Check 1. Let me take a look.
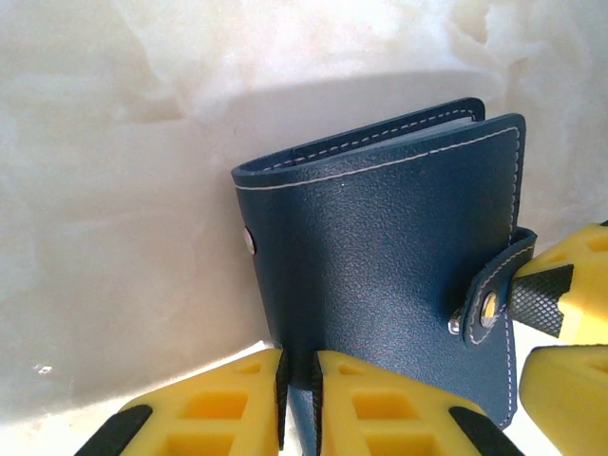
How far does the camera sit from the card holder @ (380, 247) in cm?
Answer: Its depth is about 8.6 centimetres.
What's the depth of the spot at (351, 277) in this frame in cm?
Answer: Somewhere near 8.6 centimetres.
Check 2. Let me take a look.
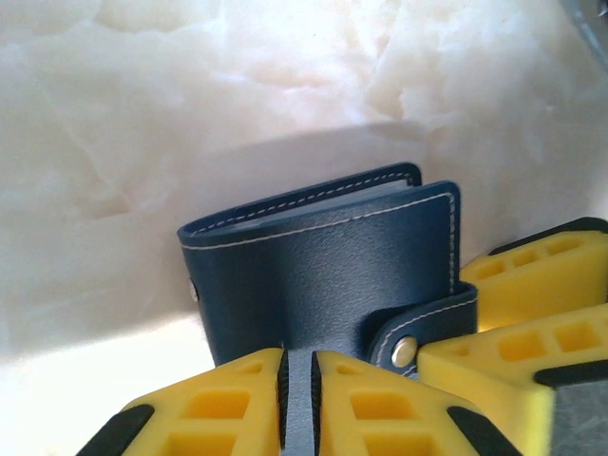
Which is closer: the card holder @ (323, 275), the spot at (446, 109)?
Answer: Looks like the card holder @ (323, 275).
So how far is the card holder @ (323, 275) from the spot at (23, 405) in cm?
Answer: About 8.6 centimetres apart.
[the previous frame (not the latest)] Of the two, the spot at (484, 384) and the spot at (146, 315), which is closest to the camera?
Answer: I'd say the spot at (146, 315).
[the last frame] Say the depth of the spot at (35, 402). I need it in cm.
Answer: 9.9 centimetres or so.
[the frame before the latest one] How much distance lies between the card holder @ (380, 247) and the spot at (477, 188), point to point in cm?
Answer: roughly 3.0 centimetres
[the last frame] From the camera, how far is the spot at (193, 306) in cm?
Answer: Close to 10.9 centimetres.
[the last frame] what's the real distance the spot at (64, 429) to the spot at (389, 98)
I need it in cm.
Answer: Estimated: 13.5 centimetres.
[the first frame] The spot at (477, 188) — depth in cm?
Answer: About 9.2 centimetres.
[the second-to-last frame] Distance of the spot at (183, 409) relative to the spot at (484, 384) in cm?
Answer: About 9.3 centimetres, straight-line.
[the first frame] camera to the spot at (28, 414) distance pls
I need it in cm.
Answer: Maybe 8.5 centimetres.
